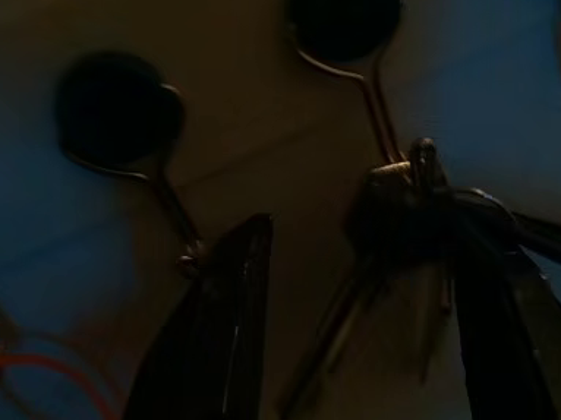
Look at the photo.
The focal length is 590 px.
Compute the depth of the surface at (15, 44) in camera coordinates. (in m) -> The camera is separated from the surface at (15, 44) by 0.094m.
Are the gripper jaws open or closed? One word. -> Open
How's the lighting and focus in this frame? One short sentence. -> The image is very dark and somewhat blurry.
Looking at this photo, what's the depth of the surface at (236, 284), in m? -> From where the picture was taken, the surface at (236, 284) is about 0.088m away.
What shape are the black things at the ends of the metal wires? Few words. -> Round, disc-like
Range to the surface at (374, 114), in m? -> The range from the camera to the surface at (374, 114) is 0.108m.
